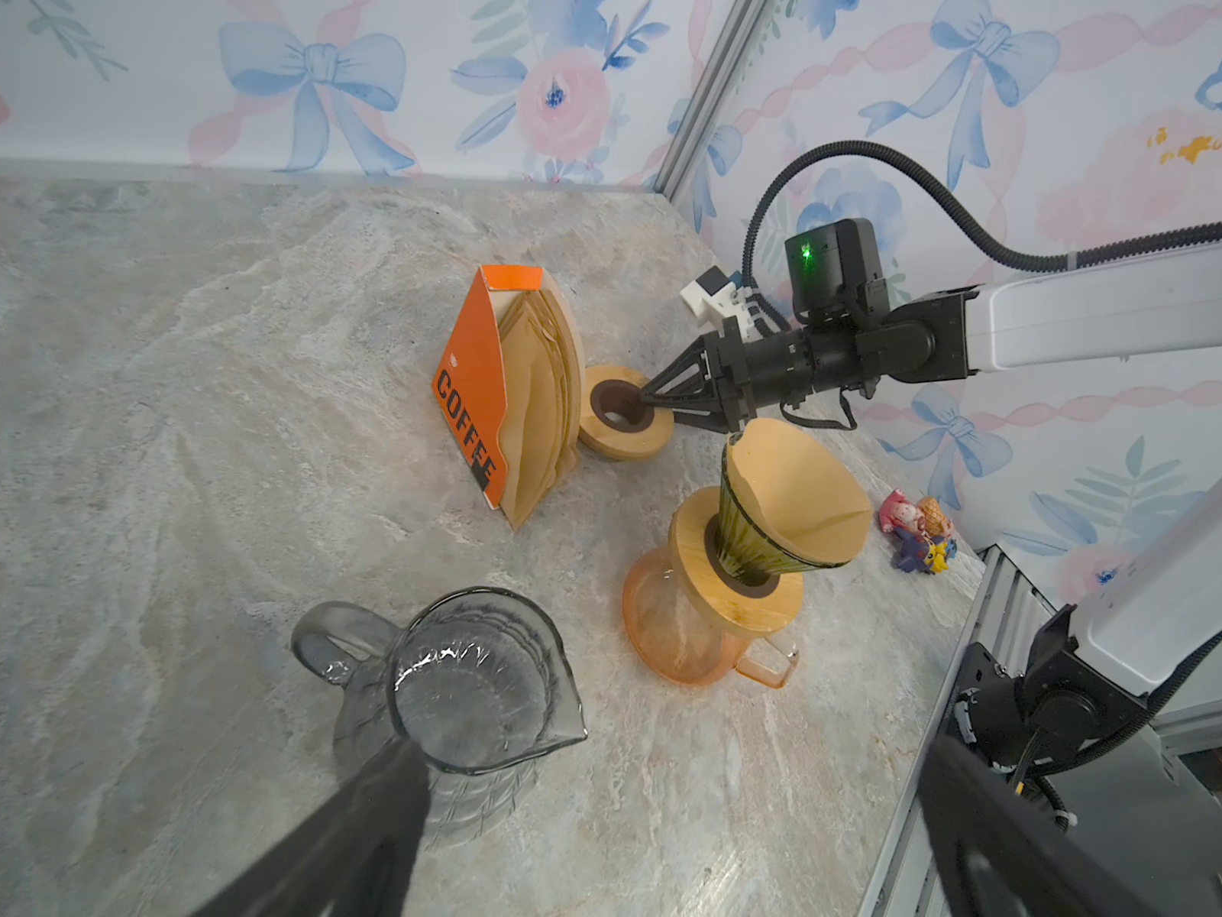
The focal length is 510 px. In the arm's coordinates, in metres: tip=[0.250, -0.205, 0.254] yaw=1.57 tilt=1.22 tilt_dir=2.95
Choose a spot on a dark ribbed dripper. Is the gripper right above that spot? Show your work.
Dark ribbed dripper: pixel (745, 540)
Where the gripper would land: (453, 881)
Error right in the picture ≈ 0.100 m
Error up in the picture ≈ 0.138 m
Picture right, in the arm's axes = (cos(yaw), sin(yaw)) = (cos(1.57), sin(1.57)) = (0.001, 1.000)
Picture up, in the arm's axes = (-sin(yaw), cos(yaw)) = (-1.000, 0.001)
Move = error right * picture right + error up * picture up = 0.100 * (0.001, 1.000) + 0.138 * (-1.000, 0.001) = (-0.138, 0.100) m
Goal = tip + move = (0.250, -0.205) + (-0.138, 0.100) = (0.112, -0.105) m
Length of the move = sqrt((-0.138)^2 + 0.100^2) = 0.170 m
Lined up (within 0.02 m)? 0.170 >= 0.02, so no
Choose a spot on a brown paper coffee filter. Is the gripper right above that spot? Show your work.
Brown paper coffee filter: pixel (808, 484)
Where the gripper would land: (453, 881)
Error right in the picture ≈ 0.146 m
Error up in the picture ≈ 0.184 m
Picture right, in the arm's axes = (cos(yaw), sin(yaw)) = (cos(1.57), sin(1.57)) = (0.001, 1.000)
Picture up, in the arm's axes = (-sin(yaw), cos(yaw)) = (-1.000, 0.001)
Move = error right * picture right + error up * picture up = 0.146 * (0.001, 1.000) + 0.184 * (-1.000, 0.001) = (-0.184, 0.146) m
Goal = tip + move = (0.250, -0.205) + (-0.184, 0.146) = (0.066, -0.059) m
Length of the move = sqrt((-0.184)^2 + 0.146^2) = 0.235 m
Lined up (within 0.02 m)? 0.235 >= 0.02, so no
